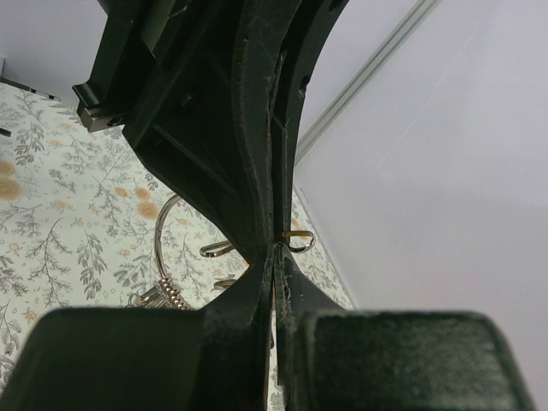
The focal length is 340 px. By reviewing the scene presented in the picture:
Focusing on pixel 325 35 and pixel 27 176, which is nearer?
pixel 325 35

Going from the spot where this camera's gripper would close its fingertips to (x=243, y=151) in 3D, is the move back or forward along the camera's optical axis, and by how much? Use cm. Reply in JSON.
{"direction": "back", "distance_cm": 2.7}

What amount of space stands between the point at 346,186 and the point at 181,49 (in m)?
0.82

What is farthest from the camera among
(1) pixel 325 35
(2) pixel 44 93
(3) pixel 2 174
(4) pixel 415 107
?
(4) pixel 415 107

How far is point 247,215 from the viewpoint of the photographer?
0.486ft

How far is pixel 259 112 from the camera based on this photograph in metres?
0.12

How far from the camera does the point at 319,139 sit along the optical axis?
1.00 m

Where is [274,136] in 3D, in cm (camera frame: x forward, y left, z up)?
(13.5, 0.1, 2.9)

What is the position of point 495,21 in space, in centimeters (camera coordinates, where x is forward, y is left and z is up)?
(68.6, -45.2, 38.9)

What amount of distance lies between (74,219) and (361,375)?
548 millimetres

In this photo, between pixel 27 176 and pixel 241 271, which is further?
pixel 241 271

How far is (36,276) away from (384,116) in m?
0.79

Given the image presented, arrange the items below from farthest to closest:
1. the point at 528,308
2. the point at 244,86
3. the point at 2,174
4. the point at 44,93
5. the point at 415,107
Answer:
the point at 415,107 → the point at 44,93 → the point at 528,308 → the point at 2,174 → the point at 244,86

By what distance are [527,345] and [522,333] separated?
19 millimetres

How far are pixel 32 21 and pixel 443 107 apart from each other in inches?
32.46

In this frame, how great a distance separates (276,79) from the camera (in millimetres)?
119

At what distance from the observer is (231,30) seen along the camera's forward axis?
4.20 inches

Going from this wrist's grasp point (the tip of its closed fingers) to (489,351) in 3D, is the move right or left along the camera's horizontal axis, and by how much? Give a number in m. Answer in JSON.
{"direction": "right", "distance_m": 0.021}

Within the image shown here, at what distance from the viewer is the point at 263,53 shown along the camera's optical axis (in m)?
0.10

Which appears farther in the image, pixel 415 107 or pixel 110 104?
pixel 415 107

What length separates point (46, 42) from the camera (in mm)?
616

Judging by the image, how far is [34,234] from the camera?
43.4 cm

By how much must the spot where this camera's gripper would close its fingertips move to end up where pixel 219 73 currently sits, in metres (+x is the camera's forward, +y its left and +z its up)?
(-0.035, 0.019, 0.065)

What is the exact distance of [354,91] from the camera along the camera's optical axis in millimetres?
920

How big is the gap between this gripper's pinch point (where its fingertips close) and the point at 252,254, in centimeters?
1.2

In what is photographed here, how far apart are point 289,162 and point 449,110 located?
717mm

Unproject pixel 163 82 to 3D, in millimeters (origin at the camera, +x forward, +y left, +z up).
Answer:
(119, 41, 45)
